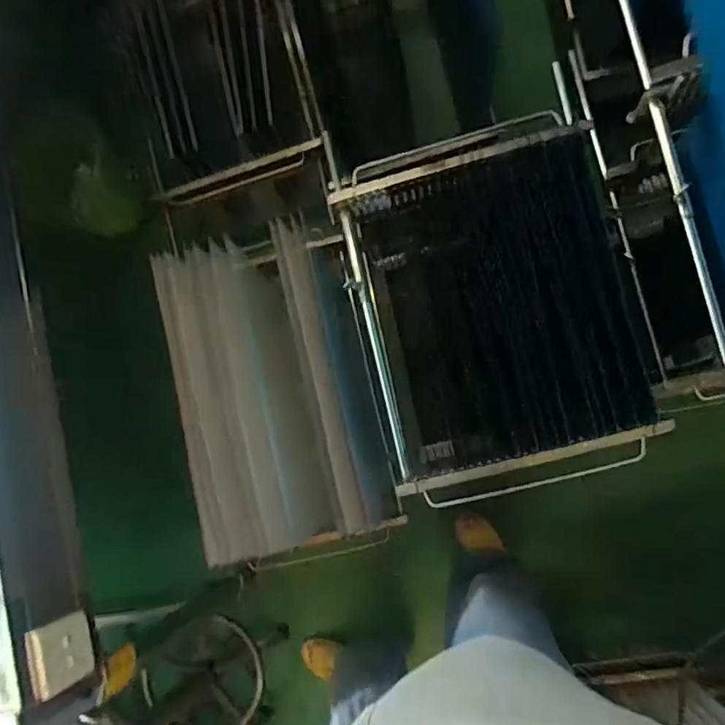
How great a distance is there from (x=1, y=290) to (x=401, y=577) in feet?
3.341

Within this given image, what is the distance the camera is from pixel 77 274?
977 millimetres

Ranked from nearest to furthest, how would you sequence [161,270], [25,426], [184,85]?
[25,426] → [161,270] → [184,85]

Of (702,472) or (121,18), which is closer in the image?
(702,472)

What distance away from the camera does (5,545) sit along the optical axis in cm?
67.9

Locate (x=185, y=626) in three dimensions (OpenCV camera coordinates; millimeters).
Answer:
(-401, 602, 1147)

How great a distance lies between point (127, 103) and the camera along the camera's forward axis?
111.3 centimetres

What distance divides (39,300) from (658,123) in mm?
931

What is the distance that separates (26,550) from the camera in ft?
2.310

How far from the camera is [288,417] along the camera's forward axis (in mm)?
964

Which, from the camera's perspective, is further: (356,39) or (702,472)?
(356,39)

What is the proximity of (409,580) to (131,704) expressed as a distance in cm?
66.8

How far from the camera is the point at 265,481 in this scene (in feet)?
3.179

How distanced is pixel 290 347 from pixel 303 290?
11.2 cm

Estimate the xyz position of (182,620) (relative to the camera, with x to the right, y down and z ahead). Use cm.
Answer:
(-40.4, 58.8, 114.4)

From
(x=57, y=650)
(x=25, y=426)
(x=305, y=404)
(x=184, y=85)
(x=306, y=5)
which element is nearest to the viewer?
(x=57, y=650)

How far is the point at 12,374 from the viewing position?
735 mm

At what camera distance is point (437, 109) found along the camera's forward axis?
1498mm

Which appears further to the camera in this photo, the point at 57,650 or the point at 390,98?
the point at 390,98

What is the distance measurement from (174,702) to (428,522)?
0.709 meters

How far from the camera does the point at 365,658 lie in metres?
1.231

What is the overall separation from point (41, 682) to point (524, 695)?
24.61 inches

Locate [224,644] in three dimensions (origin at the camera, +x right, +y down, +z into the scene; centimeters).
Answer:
(-32.7, 67.3, 119.0)
